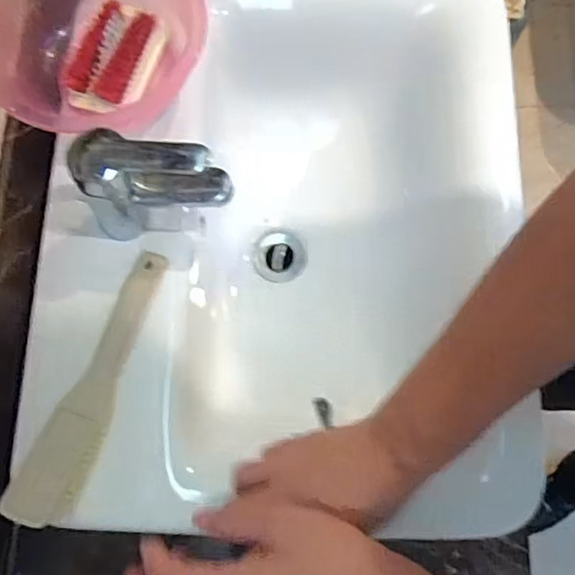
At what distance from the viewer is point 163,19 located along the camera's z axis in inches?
21.34

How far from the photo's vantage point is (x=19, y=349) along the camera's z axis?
53.2 centimetres

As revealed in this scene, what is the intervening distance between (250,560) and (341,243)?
0.396 meters

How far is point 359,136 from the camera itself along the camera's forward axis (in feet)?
2.045

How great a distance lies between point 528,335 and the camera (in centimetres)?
32.9

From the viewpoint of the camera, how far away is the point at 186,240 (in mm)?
521

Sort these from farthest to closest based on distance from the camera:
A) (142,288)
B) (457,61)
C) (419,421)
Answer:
(457,61), (142,288), (419,421)

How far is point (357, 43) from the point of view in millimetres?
591

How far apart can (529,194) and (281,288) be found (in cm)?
90.9

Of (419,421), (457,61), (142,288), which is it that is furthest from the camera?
(457,61)

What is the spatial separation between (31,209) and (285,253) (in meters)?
0.265

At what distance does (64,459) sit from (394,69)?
0.498m

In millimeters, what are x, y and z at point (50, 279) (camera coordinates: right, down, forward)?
(-209, -7, 499)

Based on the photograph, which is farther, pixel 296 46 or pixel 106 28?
pixel 296 46

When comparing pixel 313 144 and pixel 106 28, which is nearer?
pixel 106 28

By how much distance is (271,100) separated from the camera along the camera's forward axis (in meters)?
0.610

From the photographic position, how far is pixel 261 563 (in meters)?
0.313

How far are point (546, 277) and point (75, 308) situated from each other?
1.280 feet

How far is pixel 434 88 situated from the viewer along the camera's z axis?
23.56 inches

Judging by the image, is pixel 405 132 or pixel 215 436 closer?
pixel 215 436

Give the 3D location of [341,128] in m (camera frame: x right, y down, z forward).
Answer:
(0.062, -0.180, 0.621)

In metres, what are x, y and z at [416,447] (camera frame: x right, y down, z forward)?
(0.084, 0.105, 0.353)

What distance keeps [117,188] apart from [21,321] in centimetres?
19.6
